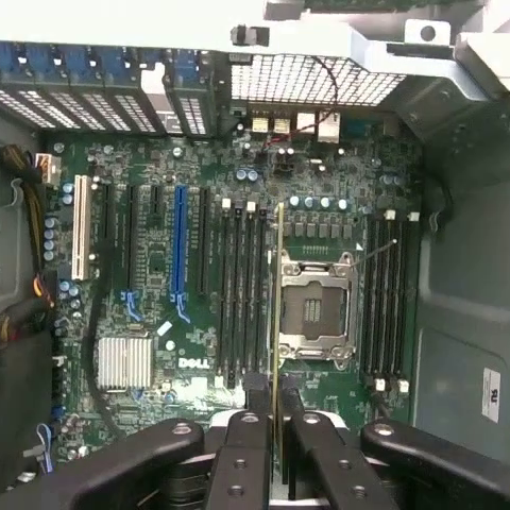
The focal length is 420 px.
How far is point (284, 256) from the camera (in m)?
0.36
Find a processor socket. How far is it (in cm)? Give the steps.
Position in the image: (317, 289)
Edges: (316, 360), (320, 263)
Apparent span = sqrt((320 - 316)**2 + (360 - 263)**2) = 97 px
True span ~ 8.3 cm
Depth = focal length * true span / apparent span = 420 * 8.3 / 97 = 35.9 cm
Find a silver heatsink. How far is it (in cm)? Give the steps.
Position in the image: (125, 358)
Edges: (98, 363), (152, 363)
Apparent span = 152 - 98 = 54 px
True span ~ 4.6 cm
Depth = focal length * true span / apparent span = 420 * 4.6 / 54 = 35.8 cm
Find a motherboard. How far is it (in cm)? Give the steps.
Position in the image: (194, 213)
Edges: (58, 297), (415, 279)
Apparent span = sqrt((415 - 58)**2 + (297 - 279)**2) = 357 px
True span ~ 30.4 cm
Depth = focal length * true span / apparent span = 420 * 30.4 / 357 = 35.8 cm
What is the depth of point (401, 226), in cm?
35.9
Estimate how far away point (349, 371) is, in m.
0.36
